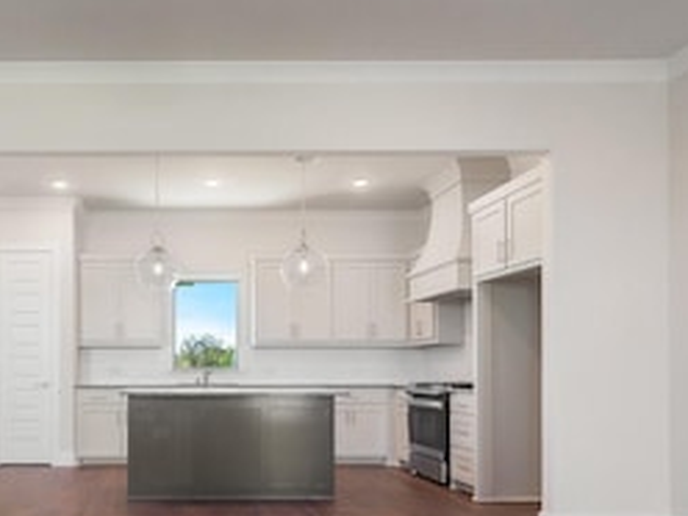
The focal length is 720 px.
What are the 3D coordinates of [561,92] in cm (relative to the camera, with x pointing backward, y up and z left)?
(-487, 94, -119)

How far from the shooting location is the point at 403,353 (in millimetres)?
8359

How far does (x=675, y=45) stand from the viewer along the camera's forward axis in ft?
15.7

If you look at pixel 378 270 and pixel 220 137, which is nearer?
pixel 220 137

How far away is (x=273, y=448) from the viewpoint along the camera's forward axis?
18.0ft

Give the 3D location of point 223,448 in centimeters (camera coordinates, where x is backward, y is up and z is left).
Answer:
(-539, -147, 95)

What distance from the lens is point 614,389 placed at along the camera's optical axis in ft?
15.4

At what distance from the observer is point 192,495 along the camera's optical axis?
208 inches

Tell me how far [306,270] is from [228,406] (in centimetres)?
140

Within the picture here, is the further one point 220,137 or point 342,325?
point 342,325

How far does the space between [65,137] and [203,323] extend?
406cm

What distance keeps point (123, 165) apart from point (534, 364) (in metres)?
3.72

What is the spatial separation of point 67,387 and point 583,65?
5.32m

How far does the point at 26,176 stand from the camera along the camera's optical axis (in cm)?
639

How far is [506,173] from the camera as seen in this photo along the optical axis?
6.78m

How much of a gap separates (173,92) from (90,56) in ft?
1.70

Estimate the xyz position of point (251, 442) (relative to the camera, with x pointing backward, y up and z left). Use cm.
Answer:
(-545, -143, 74)

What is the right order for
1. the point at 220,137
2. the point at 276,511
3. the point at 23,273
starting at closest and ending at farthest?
the point at 220,137
the point at 276,511
the point at 23,273

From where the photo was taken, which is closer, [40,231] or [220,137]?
[220,137]

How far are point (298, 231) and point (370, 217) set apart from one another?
2.68ft

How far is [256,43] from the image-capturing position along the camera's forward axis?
13.6 feet

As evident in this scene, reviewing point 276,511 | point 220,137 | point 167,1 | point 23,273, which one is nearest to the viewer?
point 167,1

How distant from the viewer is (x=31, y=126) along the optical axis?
404cm
